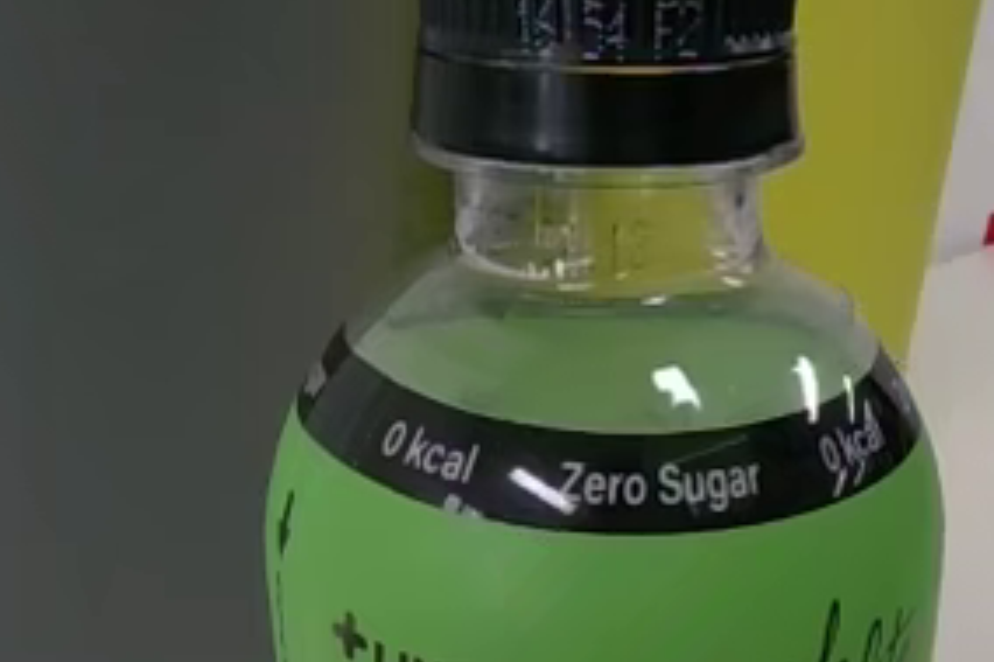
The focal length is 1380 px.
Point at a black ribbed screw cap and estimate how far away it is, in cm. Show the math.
Position in the image: (551, 8)
Endpoints: (421, 7), (792, 7)
Apparent size = 792 − 421 = 371 px
True size ≈ 2.9 cm
Depth = focal length × true size / apparent size = 1380 × 2.9 / 371 = 10.8 cm
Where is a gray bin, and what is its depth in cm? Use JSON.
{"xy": [113, 85], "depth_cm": 27.7}
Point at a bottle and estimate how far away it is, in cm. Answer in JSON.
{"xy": [603, 628], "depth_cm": 10.3}
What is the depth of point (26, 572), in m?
0.327
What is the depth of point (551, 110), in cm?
10.2
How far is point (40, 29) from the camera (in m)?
0.266
